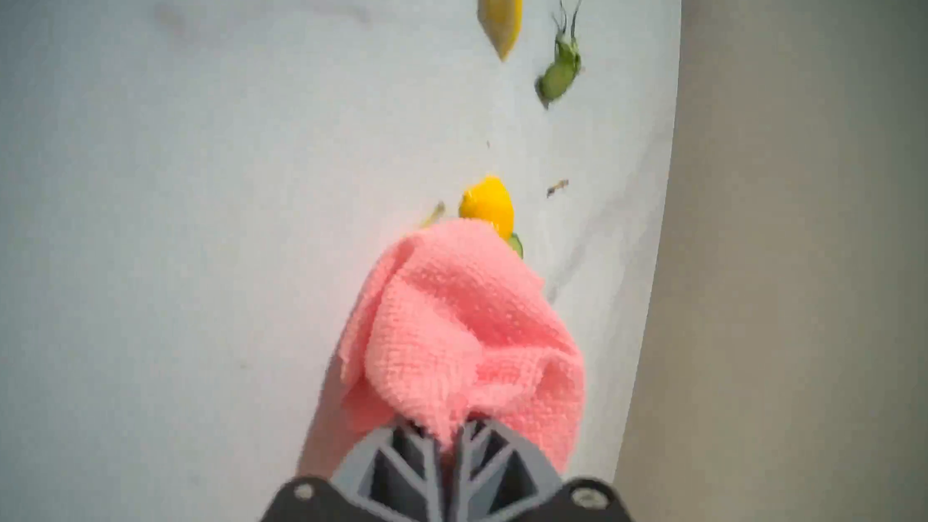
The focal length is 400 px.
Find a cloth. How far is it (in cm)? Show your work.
Location: (463, 329)
Edges: (351, 314), (582, 358)
Size in pixels = √((582 − 351)² + (358 − 314)²) = 235 px
Real size ≈ 7.2 cm
Distance = focal length × real size ÷ size in pixels = 400 × 7.2 ÷ 235 = 12.3 cm
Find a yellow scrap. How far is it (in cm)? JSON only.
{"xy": [487, 204], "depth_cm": 15.8}
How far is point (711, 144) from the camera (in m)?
0.753
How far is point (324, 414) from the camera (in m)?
0.116
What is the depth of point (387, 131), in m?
0.117
